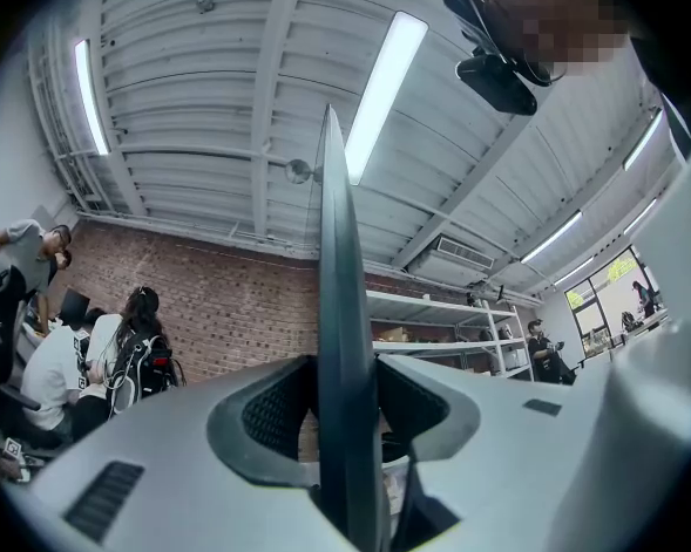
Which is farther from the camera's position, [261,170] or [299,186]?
[299,186]

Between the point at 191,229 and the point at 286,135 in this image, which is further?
the point at 191,229

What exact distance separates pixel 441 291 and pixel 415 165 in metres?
2.088

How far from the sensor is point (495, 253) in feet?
8.508

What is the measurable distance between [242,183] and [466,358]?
3742mm

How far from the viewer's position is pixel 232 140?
1.236 metres

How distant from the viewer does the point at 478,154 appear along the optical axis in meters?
1.317

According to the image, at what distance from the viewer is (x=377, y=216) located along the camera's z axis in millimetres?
2091

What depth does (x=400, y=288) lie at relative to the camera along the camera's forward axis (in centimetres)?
253.2

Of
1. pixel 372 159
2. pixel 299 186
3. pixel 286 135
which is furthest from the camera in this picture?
pixel 299 186

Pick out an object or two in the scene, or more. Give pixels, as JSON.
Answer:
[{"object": "screen", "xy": [341, 244]}]

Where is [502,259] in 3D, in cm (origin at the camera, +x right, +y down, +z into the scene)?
(283.2, -28.2, 258.2)

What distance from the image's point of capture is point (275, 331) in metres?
1.700

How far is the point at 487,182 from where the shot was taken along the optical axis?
1409mm

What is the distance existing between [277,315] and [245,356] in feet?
1.720

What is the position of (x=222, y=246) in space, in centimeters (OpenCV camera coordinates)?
(-155.1, -36.7, 193.5)

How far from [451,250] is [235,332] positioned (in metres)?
2.731

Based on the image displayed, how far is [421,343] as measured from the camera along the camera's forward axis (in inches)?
54.84
